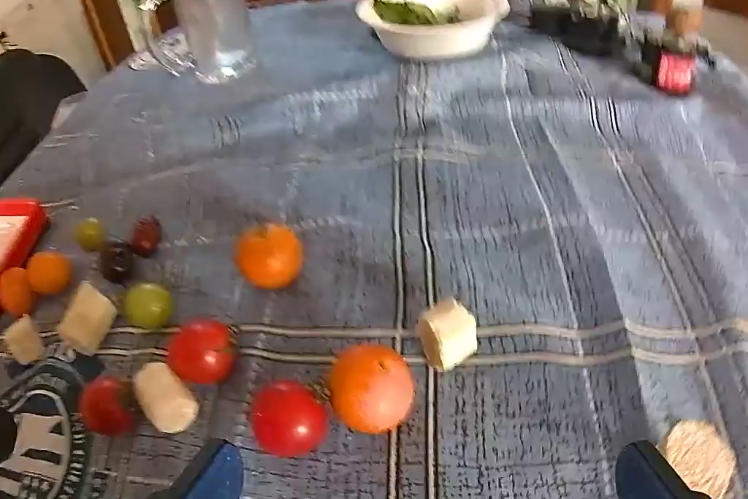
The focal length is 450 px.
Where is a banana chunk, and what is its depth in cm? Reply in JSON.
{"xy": [445, 326], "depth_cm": 18.8}
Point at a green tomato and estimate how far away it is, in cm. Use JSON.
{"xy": [149, 303], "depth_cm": 21.2}
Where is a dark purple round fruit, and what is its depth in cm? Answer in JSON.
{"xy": [116, 261], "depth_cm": 23.4}
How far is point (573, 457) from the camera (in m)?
0.173
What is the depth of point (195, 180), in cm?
29.0
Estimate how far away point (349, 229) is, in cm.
25.6
